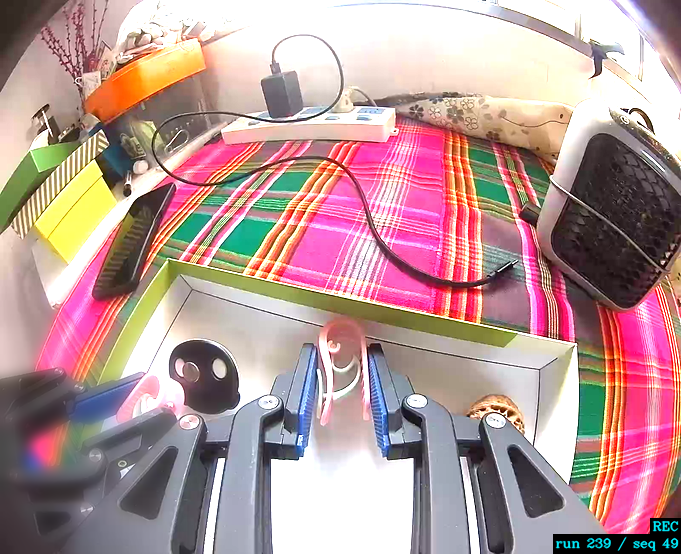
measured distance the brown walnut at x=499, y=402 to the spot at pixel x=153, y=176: 20.5 inches.
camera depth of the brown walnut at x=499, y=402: 3.5 inches.
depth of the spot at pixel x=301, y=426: 2.8 inches.
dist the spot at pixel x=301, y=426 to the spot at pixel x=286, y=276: 4.4 inches.
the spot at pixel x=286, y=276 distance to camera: 6.7 inches.
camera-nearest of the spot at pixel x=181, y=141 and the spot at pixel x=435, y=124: The spot at pixel x=435, y=124.
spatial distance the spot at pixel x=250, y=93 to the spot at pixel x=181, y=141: 6.3 inches.
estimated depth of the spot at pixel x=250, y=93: 15.0 inches.
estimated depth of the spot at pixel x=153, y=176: 13.4 inches.
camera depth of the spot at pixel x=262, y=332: 5.8 inches.
